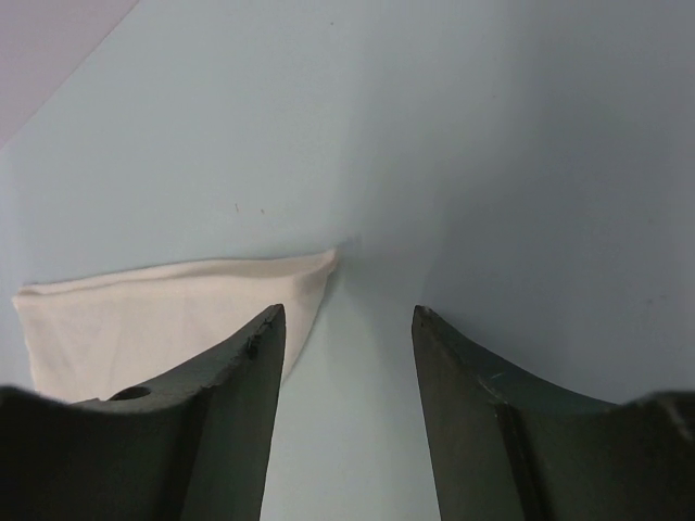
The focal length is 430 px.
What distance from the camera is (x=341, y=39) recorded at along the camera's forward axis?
0.161 meters

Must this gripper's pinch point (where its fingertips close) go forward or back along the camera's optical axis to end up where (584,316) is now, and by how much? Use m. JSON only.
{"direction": "back", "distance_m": 0.031}

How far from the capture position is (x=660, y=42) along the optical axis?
102mm

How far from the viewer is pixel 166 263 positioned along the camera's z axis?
0.854 feet

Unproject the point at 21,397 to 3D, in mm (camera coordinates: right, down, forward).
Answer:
(-28, 11, 36)

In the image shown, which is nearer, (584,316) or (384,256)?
(584,316)

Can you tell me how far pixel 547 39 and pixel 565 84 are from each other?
1.4 centimetres

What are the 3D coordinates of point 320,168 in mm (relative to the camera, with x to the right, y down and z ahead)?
(-13, -39, 173)

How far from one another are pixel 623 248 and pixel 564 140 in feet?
0.109

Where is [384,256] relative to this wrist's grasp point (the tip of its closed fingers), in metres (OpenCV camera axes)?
(0.013, -0.019, 0.008)

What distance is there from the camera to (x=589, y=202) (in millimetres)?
115

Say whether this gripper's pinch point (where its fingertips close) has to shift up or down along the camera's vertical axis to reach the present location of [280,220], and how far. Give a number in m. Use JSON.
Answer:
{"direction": "up", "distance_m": 0.036}

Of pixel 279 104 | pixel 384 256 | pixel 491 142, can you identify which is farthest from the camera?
pixel 279 104

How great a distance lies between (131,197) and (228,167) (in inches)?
4.35

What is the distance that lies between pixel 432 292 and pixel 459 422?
67mm

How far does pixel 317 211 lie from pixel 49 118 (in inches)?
13.03

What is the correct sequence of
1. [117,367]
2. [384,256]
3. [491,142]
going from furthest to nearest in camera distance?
[117,367] → [384,256] → [491,142]

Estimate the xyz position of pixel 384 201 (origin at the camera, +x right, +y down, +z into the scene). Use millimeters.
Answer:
(12, -23, 156)

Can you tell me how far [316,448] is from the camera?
0.192m

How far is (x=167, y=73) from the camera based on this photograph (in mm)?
240

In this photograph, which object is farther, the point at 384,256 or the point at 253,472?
the point at 384,256

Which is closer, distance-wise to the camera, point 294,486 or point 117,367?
point 294,486

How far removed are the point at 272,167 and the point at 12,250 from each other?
18.13 inches

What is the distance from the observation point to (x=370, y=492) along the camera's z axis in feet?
0.571

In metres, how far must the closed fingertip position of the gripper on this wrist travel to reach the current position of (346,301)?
0.022

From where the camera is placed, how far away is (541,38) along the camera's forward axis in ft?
0.387

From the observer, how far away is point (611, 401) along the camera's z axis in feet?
0.379
